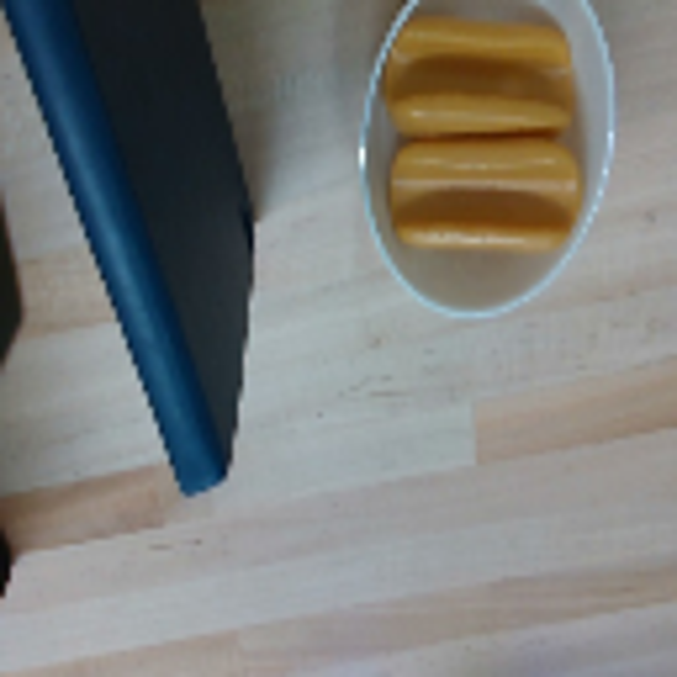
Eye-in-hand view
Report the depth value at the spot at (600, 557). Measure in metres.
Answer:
0.398 metres
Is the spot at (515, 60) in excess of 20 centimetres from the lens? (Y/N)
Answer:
Y
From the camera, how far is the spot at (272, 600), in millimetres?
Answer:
402 millimetres
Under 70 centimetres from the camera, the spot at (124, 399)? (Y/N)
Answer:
Y
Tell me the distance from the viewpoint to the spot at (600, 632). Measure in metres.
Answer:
0.418 metres
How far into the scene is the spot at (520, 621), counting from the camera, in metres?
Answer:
0.413 metres
